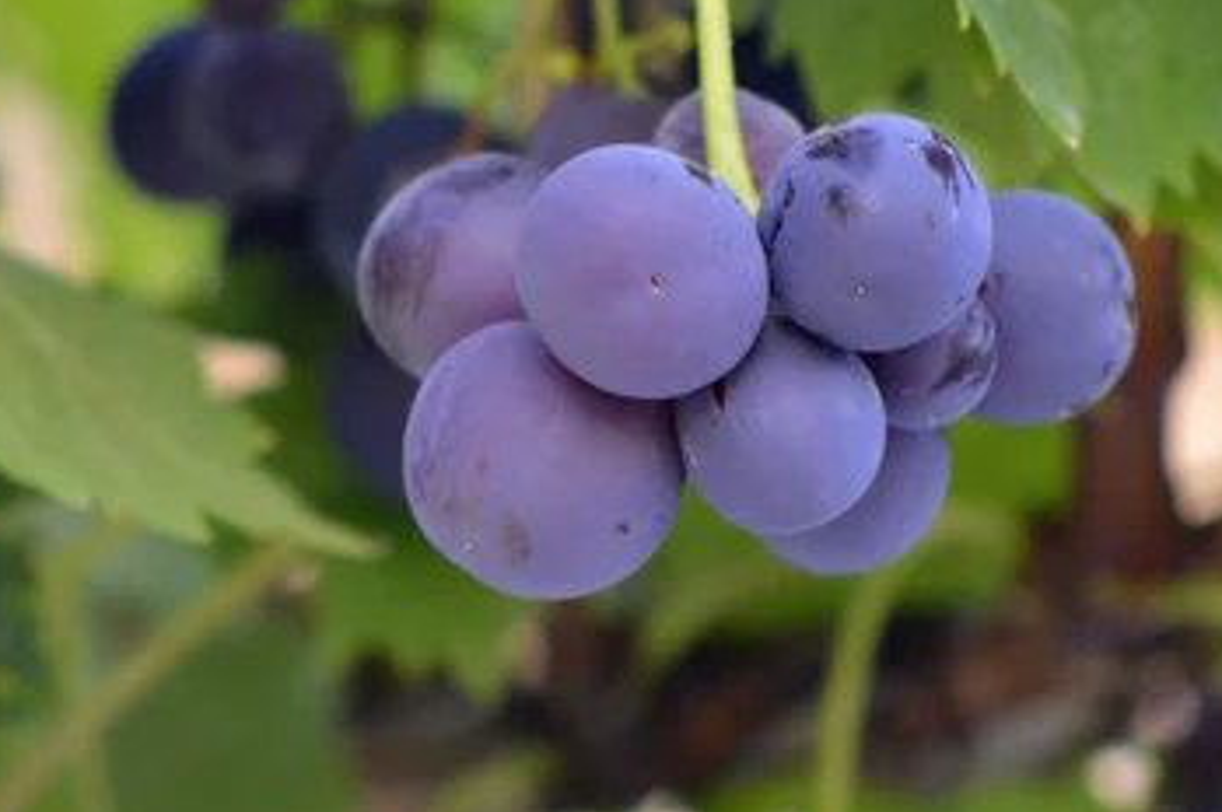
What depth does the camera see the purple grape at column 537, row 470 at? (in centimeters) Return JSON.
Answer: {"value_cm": 21.8}
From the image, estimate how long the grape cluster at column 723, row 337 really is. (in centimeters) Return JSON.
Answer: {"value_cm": 4.4}
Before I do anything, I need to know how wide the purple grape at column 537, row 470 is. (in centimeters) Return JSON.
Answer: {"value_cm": 1.7}
